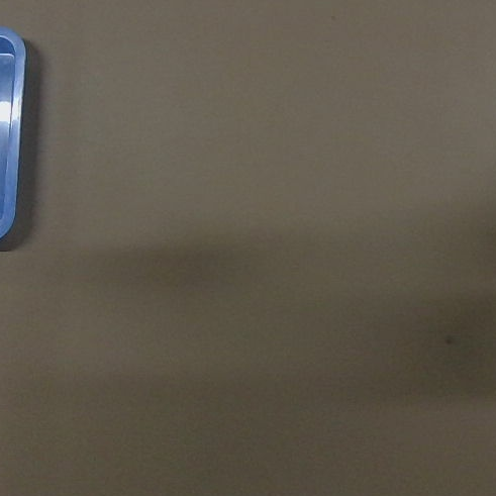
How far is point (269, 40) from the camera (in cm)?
89.9
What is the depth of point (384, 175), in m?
0.882
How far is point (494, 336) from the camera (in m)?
0.853
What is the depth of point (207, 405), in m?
0.830
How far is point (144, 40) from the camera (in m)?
0.898
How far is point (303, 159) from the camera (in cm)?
88.1
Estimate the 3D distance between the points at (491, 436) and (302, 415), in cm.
22.9
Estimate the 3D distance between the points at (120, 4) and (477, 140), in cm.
49.7
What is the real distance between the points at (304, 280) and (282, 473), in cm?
22.7
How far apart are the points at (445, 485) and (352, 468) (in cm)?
11.4
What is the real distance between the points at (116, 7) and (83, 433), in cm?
53.1
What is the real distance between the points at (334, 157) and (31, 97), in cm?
39.1
